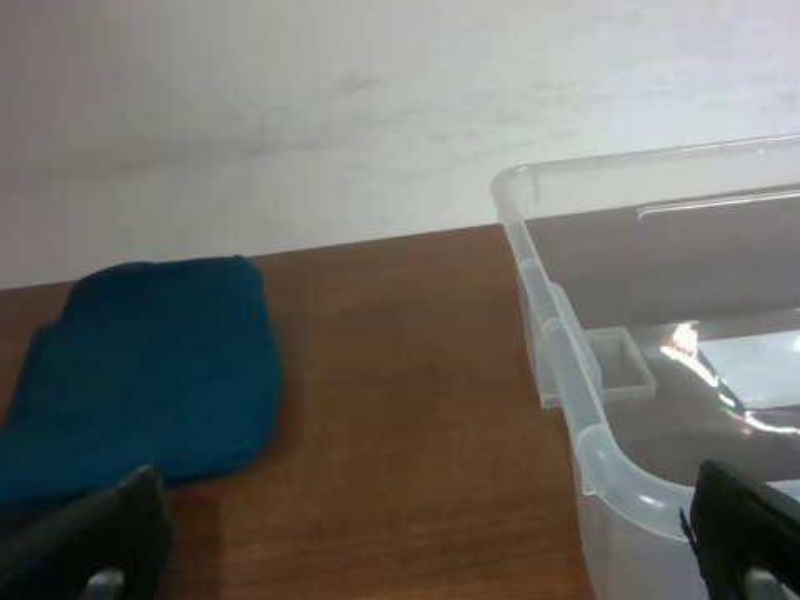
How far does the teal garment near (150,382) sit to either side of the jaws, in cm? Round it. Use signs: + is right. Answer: -19
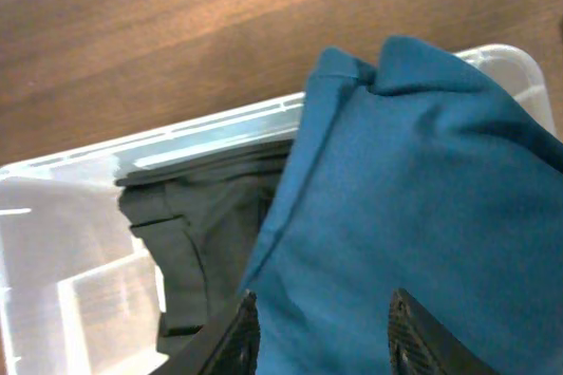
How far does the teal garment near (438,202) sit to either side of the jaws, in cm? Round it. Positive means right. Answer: 6
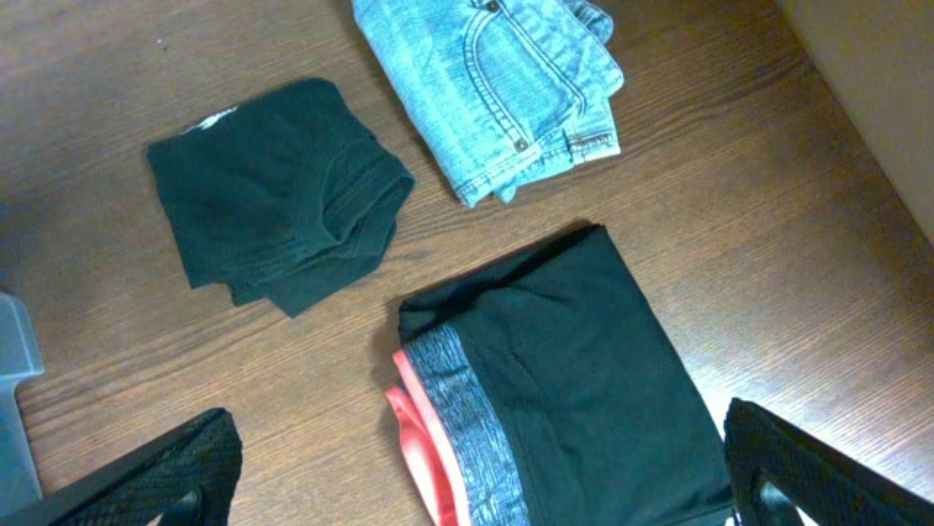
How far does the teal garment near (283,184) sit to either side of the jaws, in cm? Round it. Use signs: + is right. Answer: -13
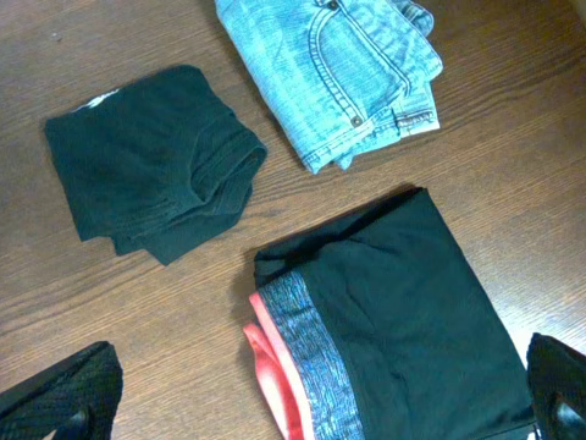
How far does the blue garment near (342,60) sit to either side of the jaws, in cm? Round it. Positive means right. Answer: 3
